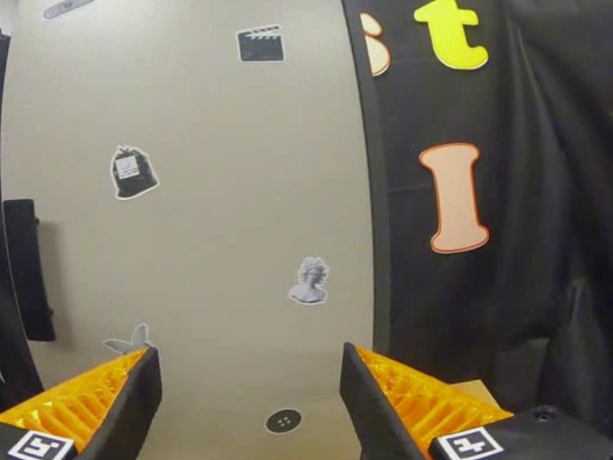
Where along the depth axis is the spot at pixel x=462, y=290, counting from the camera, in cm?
87 centimeters

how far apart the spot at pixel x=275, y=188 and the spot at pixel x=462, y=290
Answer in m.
0.73 meters

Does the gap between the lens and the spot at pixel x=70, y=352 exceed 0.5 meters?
no

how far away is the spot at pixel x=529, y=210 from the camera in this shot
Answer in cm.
82 centimeters

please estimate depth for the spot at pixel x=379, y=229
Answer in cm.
35 centimeters

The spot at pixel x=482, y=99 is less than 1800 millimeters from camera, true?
yes

